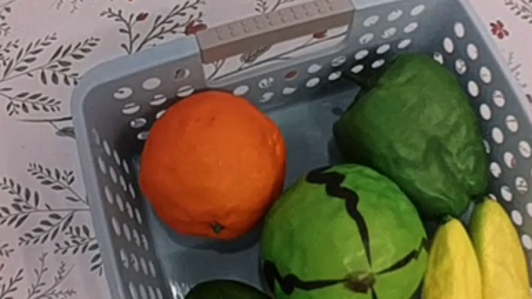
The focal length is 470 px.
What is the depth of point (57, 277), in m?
0.256
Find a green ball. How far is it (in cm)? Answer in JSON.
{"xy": [343, 256], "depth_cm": 18.3}
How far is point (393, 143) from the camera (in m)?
0.220
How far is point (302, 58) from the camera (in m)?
0.250
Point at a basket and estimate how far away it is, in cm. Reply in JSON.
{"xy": [117, 95], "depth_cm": 22.0}
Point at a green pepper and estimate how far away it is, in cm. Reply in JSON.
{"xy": [411, 128], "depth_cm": 22.1}
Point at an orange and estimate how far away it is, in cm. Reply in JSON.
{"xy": [212, 157], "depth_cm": 21.0}
